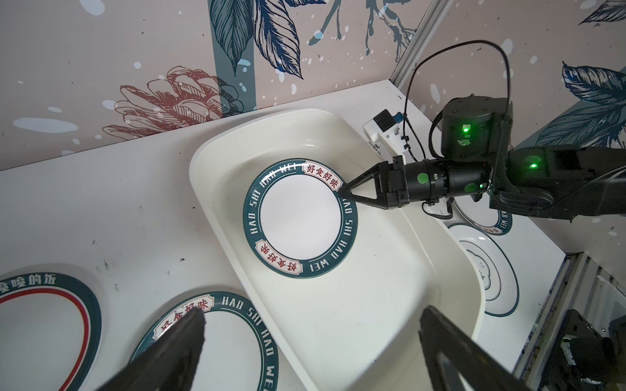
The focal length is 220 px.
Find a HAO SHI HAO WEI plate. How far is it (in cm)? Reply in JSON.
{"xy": [301, 223], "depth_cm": 36.1}
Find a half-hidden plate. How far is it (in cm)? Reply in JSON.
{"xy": [487, 255], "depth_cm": 49.7}
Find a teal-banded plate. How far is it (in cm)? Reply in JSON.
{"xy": [238, 364], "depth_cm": 29.8}
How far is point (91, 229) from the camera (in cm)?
33.7
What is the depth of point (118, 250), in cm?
33.2
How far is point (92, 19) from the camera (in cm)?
30.2
